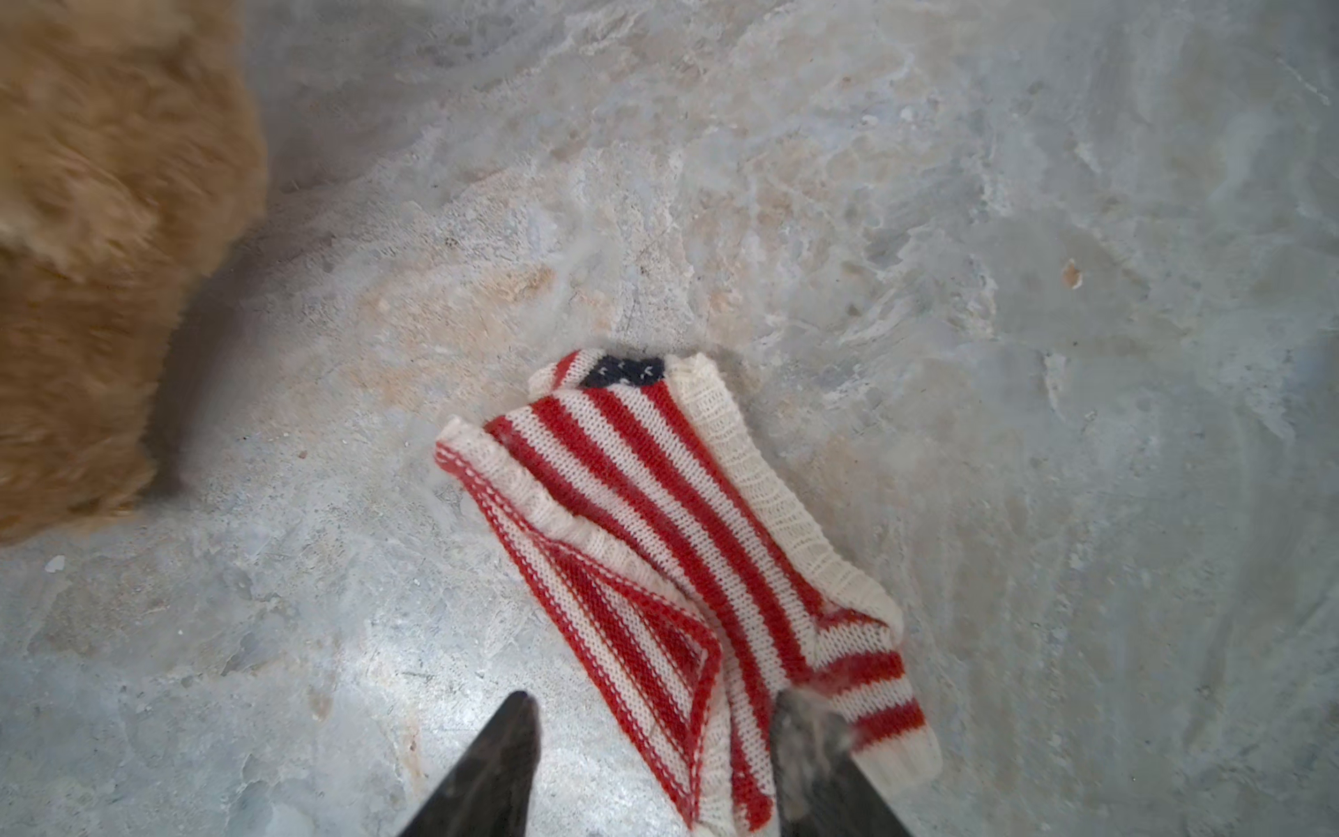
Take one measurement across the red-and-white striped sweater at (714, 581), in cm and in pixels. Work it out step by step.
True size ≈ 10.0 cm
Opposite edges: (585, 670), (810, 516)
Apparent size = √((810 - 585)² + (670 - 516)²) = 273 px
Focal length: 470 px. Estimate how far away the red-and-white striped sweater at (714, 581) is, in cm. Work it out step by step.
Distance = focal length × true size / apparent size = 470 × 10.0 / 273 = 17.2 cm
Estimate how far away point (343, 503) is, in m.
0.200
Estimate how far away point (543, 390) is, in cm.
18.1
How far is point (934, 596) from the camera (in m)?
0.178
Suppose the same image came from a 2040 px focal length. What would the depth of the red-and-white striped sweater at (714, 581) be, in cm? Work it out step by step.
Distance = focal length × true size / apparent size = 2040 × 10.0 / 273 = 74.7 cm
